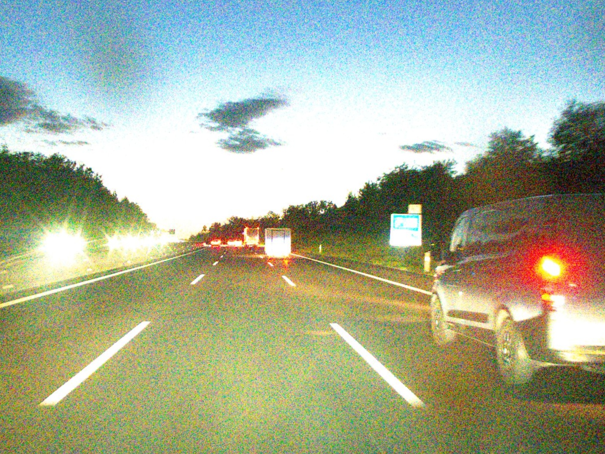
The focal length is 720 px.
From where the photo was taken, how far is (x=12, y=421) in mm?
5774

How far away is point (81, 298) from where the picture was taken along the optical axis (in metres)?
17.5

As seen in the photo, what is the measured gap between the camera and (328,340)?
36.2 feet

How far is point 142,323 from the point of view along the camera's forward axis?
1275 centimetres

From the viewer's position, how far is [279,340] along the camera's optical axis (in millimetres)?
10908

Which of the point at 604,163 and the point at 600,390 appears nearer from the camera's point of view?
the point at 600,390

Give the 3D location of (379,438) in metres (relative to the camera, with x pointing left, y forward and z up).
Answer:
(-0.59, 5.49, -1.54)

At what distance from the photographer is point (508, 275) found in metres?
8.12

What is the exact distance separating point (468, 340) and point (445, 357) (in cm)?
38

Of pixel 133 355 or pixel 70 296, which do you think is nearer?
pixel 133 355

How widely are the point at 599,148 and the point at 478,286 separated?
4019 centimetres

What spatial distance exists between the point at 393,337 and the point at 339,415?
536 centimetres

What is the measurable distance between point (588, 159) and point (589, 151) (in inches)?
23.9

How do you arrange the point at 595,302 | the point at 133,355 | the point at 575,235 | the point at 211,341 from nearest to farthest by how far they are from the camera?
the point at 595,302 → the point at 575,235 → the point at 133,355 → the point at 211,341

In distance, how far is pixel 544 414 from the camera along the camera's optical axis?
6543 millimetres

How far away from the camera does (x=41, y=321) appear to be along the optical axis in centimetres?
1287

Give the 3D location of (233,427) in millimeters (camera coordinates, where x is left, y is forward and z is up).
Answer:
(562, 5813, -1563)

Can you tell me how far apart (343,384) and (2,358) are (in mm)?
4403

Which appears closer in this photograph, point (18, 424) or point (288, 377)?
point (18, 424)

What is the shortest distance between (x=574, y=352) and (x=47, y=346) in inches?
275

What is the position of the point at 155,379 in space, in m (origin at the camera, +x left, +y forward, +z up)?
(1.61, 7.73, -1.59)

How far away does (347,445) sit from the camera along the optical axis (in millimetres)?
5415

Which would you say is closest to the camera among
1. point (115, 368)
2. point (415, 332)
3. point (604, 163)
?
point (115, 368)
